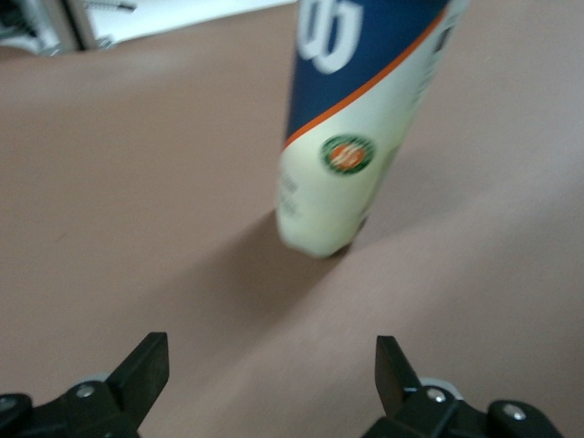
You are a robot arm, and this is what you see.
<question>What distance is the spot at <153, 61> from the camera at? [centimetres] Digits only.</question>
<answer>41.5</answer>
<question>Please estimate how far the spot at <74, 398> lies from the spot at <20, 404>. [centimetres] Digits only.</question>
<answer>1.3</answer>
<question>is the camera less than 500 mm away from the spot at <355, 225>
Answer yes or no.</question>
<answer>yes</answer>
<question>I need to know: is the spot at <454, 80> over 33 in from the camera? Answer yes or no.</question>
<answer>no</answer>
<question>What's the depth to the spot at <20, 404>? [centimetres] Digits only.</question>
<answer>9.7</answer>
